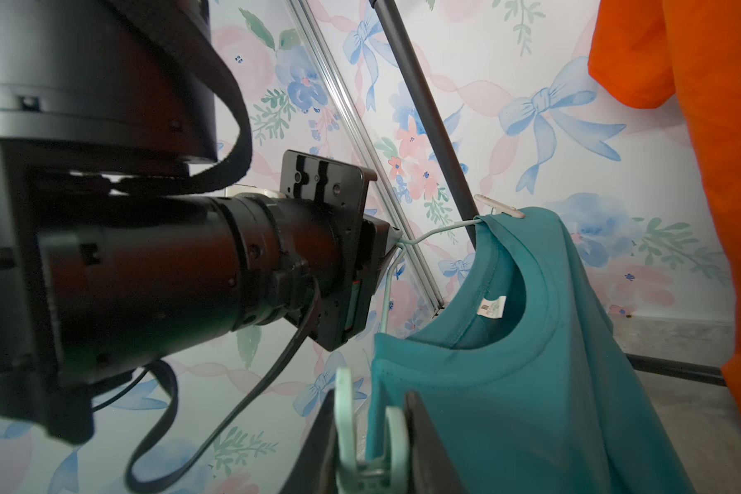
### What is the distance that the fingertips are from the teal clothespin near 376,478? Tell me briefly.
The teal clothespin near 376,478 sits 24 mm from the gripper's fingertips.

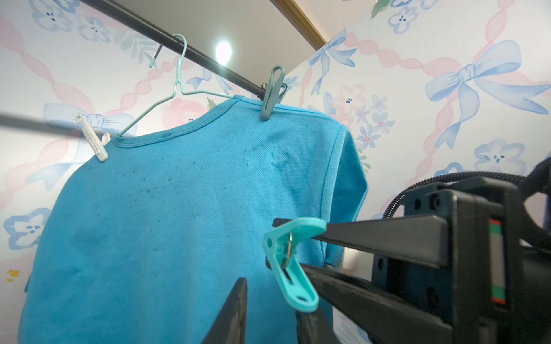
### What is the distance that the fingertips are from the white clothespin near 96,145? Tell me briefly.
The white clothespin near 96,145 sits 313 mm from the gripper's fingertips.

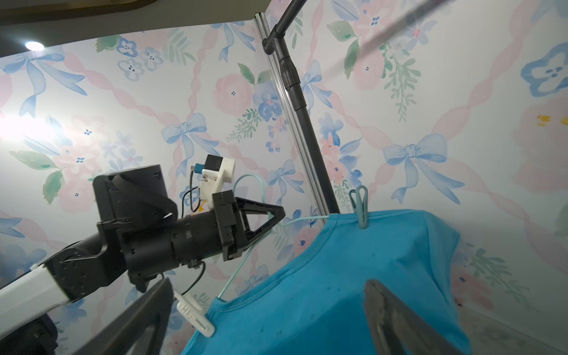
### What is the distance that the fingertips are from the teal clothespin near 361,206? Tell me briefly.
The teal clothespin near 361,206 sits 234 mm from the gripper's fingertips.

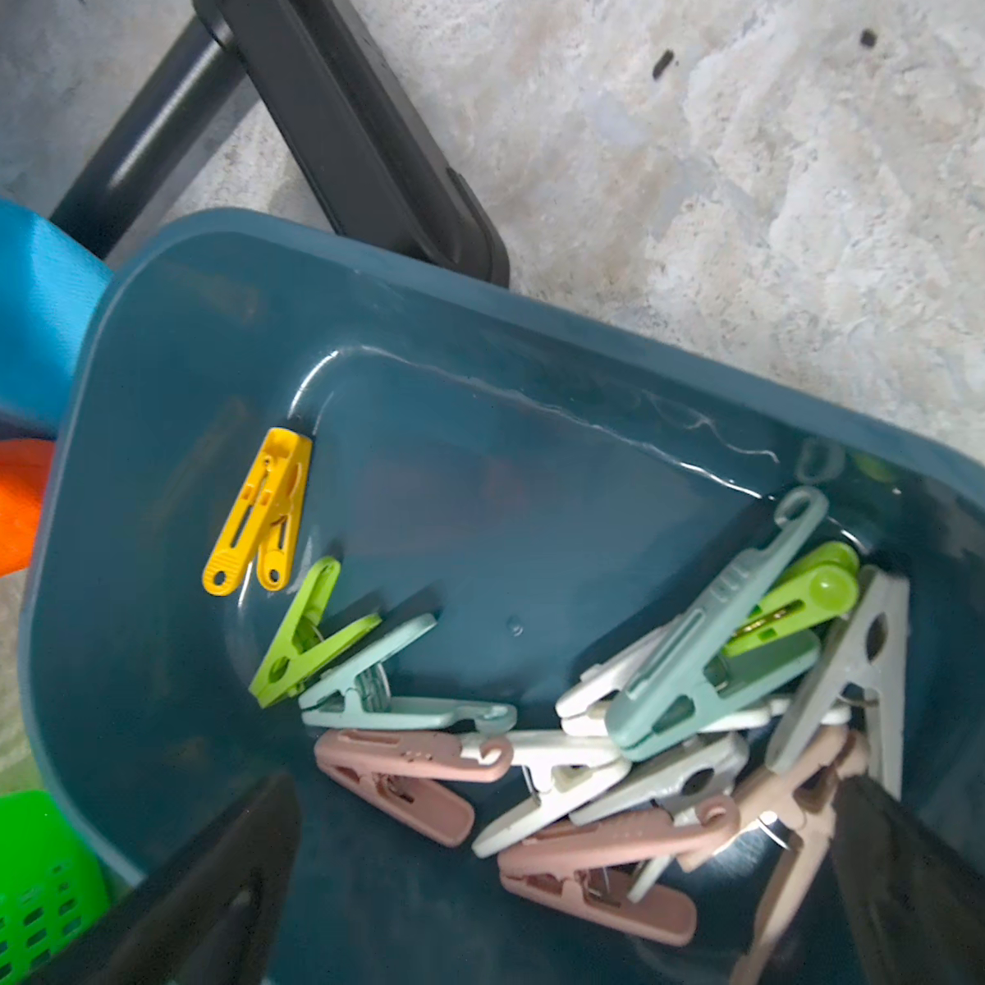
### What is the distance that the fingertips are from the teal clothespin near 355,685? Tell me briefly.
The teal clothespin near 355,685 sits 118 mm from the gripper's fingertips.

